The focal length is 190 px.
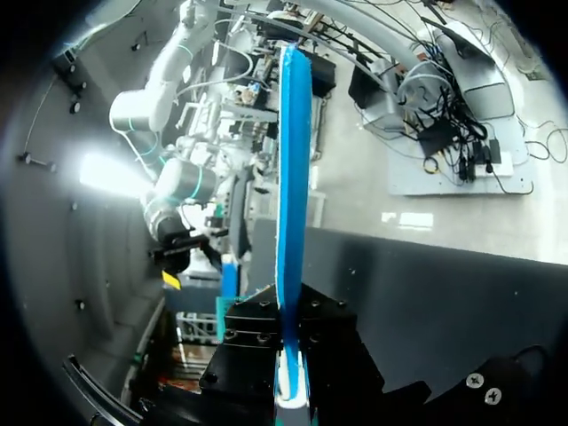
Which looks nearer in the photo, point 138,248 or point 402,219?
point 402,219

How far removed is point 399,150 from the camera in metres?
0.848

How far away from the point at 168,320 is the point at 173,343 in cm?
59.7

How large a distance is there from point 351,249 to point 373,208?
3.235ft

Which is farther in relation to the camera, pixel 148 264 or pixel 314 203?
pixel 148 264

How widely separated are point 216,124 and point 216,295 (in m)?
1.701

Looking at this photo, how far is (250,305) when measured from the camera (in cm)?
8.3

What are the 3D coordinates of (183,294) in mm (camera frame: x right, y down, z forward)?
(-1046, 752, 1538)

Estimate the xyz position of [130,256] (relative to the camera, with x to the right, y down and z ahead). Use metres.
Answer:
(-3.385, 0.804, 2.869)

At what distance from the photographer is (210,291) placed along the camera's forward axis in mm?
1634

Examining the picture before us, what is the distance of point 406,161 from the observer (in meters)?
0.814

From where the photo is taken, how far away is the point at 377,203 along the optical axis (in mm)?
1079

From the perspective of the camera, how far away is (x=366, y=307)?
0.644ft

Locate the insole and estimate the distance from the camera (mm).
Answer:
[293, 177], 61 mm

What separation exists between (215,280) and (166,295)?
577 mm

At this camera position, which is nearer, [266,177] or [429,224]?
[429,224]

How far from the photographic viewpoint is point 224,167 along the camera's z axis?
4.023m

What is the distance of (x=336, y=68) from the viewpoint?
1.580 meters
